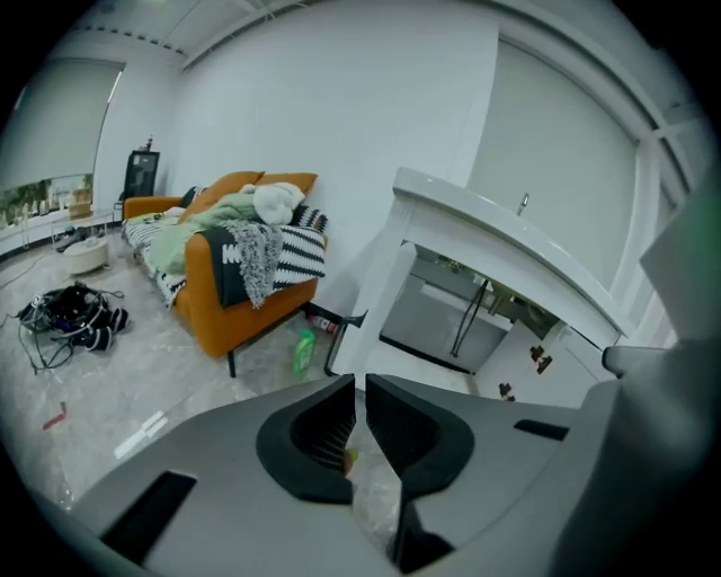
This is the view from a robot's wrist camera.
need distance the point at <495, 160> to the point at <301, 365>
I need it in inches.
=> Approx. 58.6 in
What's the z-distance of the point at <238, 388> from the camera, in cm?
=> Approx. 51.5 cm
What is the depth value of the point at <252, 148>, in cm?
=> Approx. 86.4 cm
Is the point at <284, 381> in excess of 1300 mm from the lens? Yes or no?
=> No
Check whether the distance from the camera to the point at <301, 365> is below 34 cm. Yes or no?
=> No
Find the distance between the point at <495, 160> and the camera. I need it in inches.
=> Approx. 26.7 in
